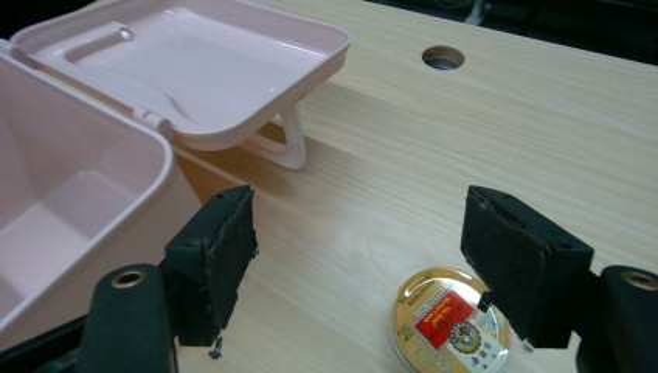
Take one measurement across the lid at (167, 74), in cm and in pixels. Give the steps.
Physical size ~ 18.9 cm
Edges: (55, 74), (329, 74)
Apparent size = 329 - 55 = 274 px
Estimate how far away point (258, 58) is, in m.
0.28
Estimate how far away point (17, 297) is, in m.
0.25
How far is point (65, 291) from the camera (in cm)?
13.1
